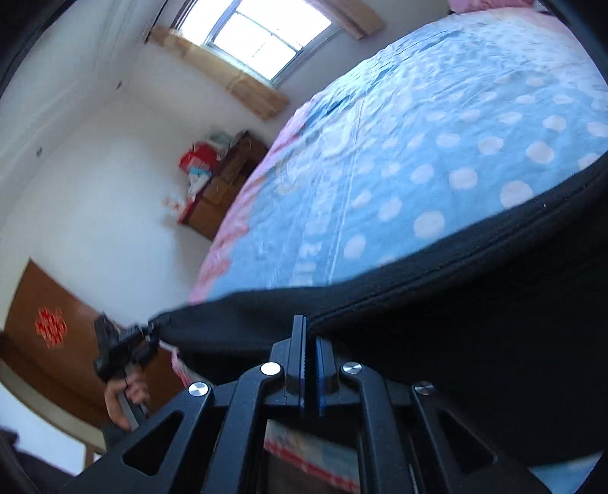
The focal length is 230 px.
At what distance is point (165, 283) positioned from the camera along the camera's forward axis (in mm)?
1843

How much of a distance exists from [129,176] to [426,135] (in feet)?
8.386

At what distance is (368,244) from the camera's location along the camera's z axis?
235 mm

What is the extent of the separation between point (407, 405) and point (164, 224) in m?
2.383

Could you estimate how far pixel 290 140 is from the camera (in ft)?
2.701

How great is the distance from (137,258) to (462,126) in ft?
7.440

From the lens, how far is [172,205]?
193.8 cm

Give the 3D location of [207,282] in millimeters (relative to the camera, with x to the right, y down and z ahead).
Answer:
(-258, 58, 577)

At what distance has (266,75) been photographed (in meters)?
1.804

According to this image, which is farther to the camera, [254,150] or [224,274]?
[254,150]

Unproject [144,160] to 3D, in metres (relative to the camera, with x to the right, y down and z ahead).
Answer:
(-1.719, -1.059, 1.884)

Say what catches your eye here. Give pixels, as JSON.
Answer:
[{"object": "brown door", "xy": [46, 315]}]

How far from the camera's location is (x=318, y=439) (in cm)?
15.6

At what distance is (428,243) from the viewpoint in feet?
0.580

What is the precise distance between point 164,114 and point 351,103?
9.165 feet

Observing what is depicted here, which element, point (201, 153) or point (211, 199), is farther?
point (201, 153)

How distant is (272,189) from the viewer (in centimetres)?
61.7

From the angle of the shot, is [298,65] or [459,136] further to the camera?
[298,65]
